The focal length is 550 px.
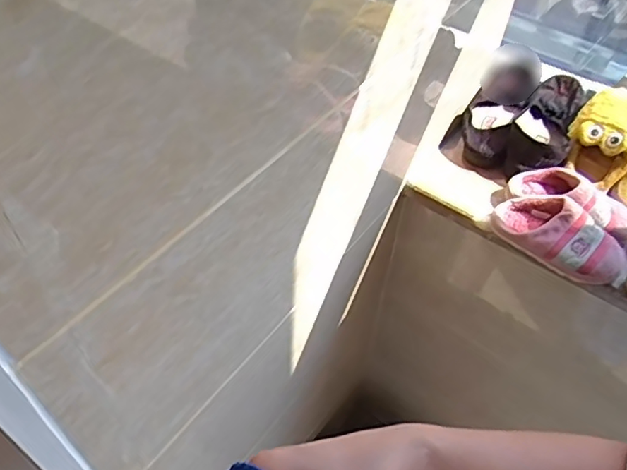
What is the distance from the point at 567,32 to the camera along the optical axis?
3.440 feet

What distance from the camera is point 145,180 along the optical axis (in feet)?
1.22

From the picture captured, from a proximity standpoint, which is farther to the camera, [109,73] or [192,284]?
[192,284]

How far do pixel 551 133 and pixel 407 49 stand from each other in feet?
1.35

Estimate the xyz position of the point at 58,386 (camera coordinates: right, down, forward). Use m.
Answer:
(-0.186, 0.110, 0.398)

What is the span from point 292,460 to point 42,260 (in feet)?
0.62

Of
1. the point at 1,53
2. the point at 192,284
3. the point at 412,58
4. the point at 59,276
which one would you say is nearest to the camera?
the point at 1,53

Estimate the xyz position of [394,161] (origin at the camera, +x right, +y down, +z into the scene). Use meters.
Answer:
(0.131, -0.119, 0.895)

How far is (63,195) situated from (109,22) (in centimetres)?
10.2

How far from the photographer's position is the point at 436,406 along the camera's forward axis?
4.240 feet

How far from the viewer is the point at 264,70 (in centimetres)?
42.4

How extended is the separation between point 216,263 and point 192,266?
1.38 inches

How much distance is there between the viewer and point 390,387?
1275mm

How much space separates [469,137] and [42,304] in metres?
0.71

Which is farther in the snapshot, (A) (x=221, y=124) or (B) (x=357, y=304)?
(B) (x=357, y=304)

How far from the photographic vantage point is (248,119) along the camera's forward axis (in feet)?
1.43

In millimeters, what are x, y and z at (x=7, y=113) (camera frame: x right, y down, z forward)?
(-151, -60, 269)

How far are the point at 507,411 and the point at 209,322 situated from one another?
2.886 feet

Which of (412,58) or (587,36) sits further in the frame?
(587,36)

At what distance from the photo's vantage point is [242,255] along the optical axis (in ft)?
1.74

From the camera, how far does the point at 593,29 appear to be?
1054mm

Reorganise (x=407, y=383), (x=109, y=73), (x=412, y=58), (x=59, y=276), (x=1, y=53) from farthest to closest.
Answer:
(x=407, y=383), (x=412, y=58), (x=59, y=276), (x=109, y=73), (x=1, y=53)

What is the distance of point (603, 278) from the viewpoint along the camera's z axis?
0.73m
